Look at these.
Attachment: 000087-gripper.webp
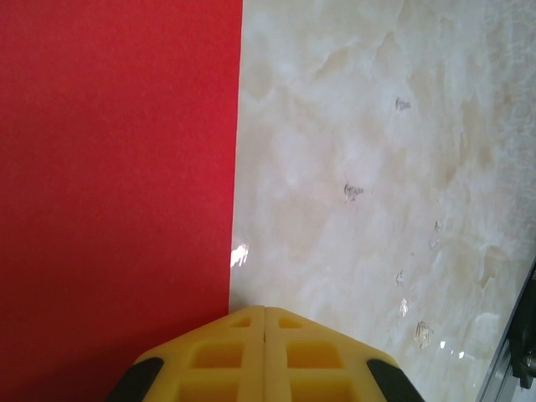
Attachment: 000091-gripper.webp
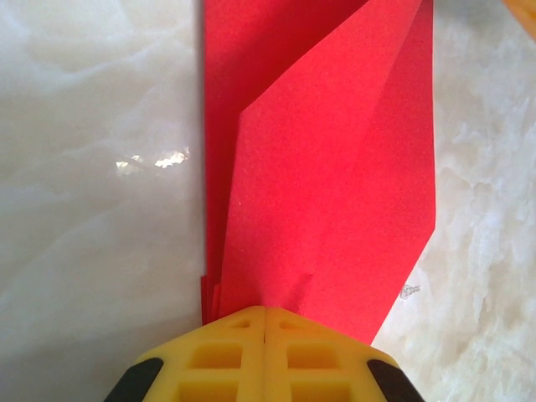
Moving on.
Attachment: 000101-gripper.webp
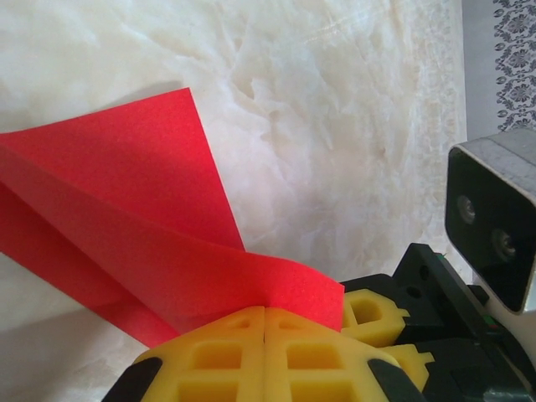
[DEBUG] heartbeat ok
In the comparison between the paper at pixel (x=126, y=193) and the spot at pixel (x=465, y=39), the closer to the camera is the paper at pixel (x=126, y=193).
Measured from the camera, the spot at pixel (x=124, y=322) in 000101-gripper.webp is 9.7 cm away.
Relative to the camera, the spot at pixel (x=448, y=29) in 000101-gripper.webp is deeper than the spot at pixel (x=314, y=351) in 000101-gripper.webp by 37.9 cm.
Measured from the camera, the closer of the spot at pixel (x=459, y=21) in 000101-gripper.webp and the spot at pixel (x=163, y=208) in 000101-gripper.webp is the spot at pixel (x=163, y=208) in 000101-gripper.webp.
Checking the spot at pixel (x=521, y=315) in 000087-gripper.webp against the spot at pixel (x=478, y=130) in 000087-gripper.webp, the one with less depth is the spot at pixel (x=478, y=130) in 000087-gripper.webp.
